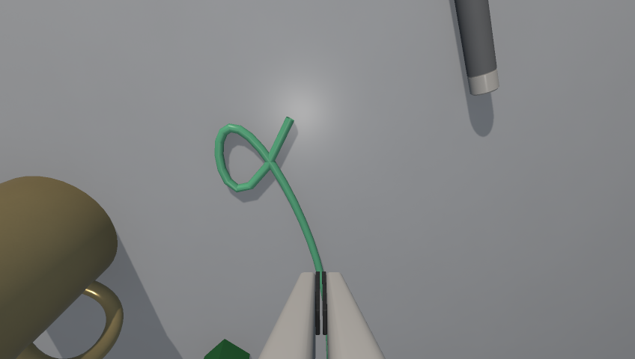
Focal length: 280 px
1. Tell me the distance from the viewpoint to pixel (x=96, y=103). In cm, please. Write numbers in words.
seventeen centimetres
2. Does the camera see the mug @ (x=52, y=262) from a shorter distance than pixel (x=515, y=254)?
yes
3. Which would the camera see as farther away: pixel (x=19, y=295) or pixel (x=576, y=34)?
pixel (x=576, y=34)
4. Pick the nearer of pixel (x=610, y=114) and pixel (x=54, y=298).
pixel (x=54, y=298)
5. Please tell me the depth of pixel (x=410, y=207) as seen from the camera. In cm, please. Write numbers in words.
twenty-one centimetres
